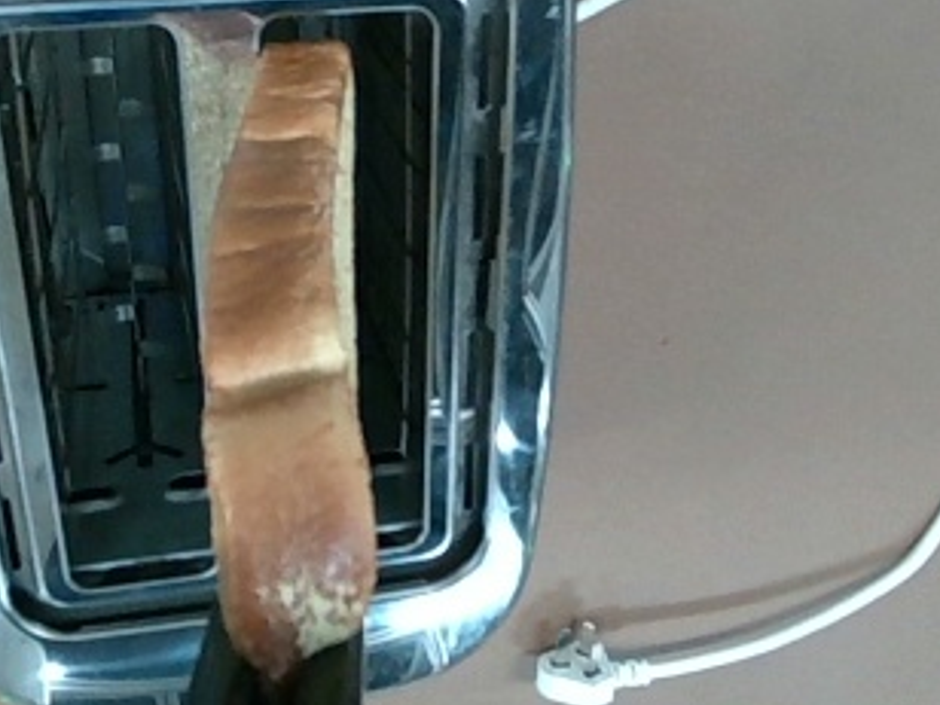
How far should the jaws open to grab the bread at (279, 312)? In m, please.

Approximately 0.019 metres

